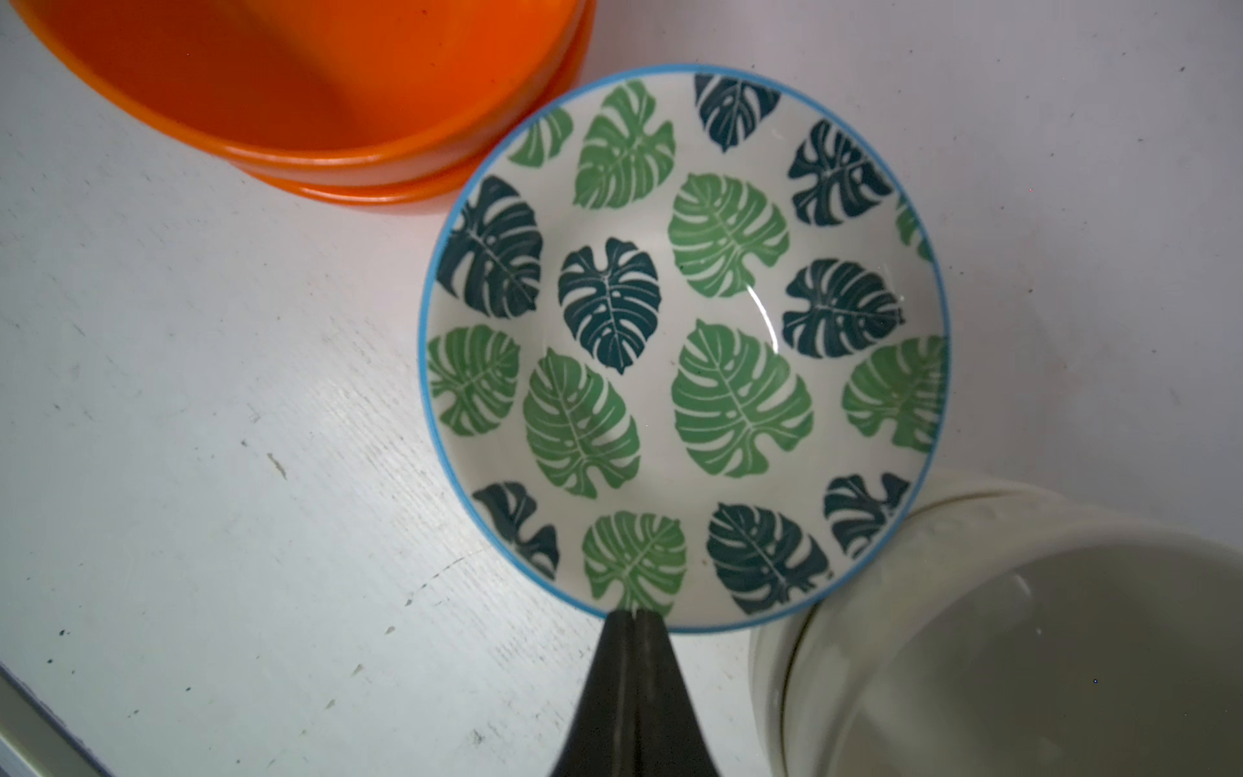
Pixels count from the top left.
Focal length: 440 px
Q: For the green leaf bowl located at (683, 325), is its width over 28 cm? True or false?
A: false
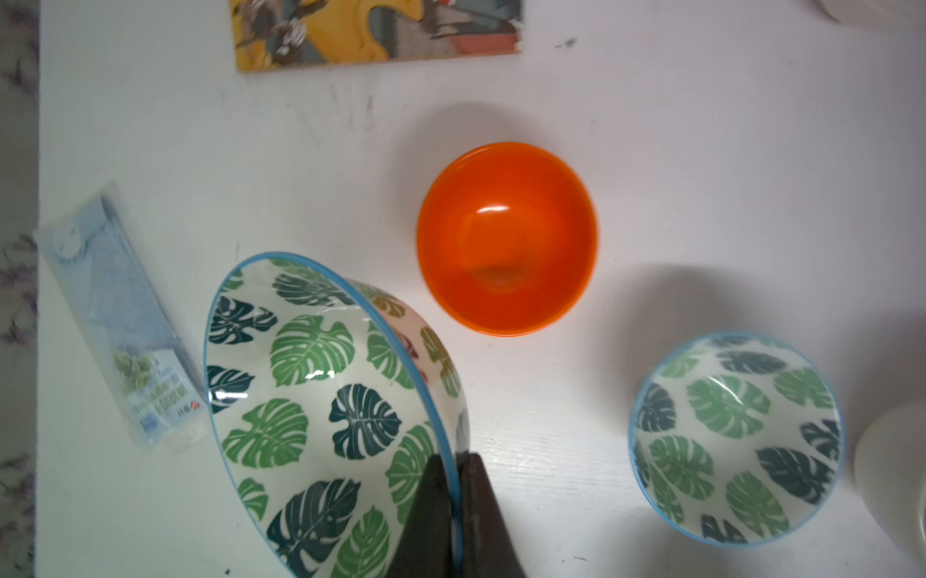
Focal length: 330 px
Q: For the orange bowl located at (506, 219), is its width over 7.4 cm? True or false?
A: true
